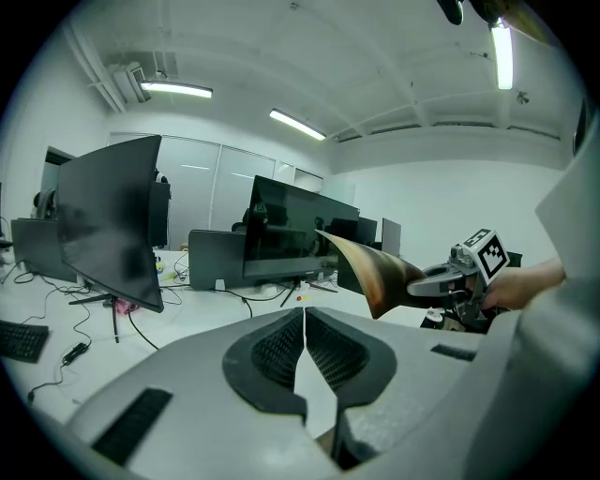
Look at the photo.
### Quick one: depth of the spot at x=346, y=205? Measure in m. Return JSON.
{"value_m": 0.71}

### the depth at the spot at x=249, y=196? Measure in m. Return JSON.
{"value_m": 2.79}

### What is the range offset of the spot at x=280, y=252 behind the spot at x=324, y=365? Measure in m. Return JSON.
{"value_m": 0.47}

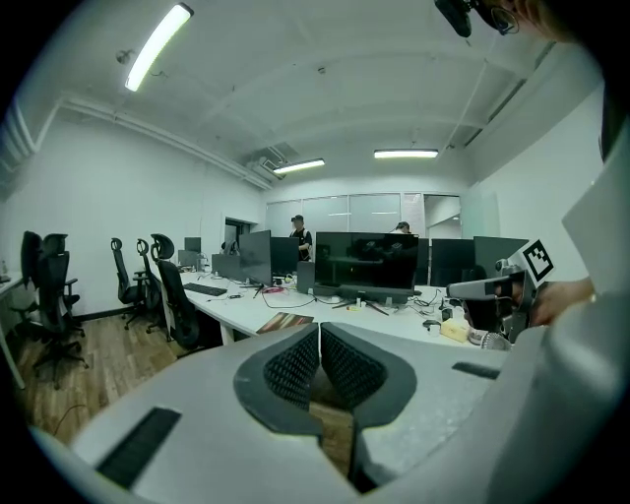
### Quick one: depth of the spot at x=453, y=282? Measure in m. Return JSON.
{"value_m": 0.91}

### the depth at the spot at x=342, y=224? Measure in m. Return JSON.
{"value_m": 3.46}

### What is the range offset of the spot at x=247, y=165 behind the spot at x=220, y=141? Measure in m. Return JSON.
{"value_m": 0.84}

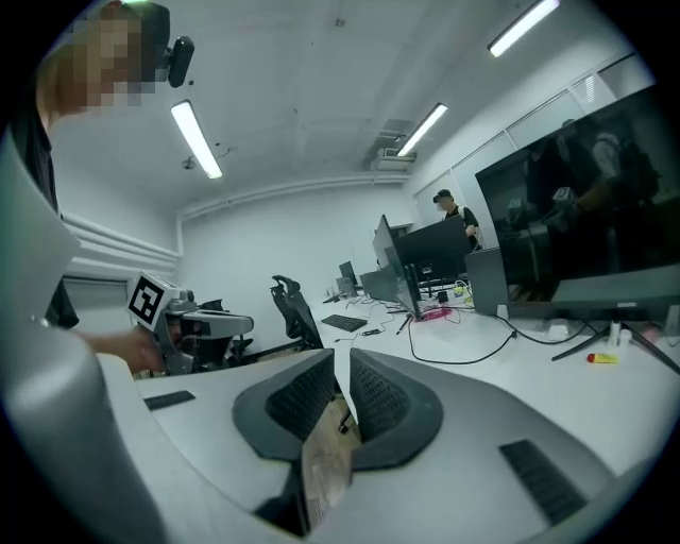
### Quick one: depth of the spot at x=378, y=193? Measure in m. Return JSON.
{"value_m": 3.52}

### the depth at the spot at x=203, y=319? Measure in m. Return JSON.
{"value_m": 0.18}

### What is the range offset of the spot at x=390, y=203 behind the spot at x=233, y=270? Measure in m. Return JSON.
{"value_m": 1.11}

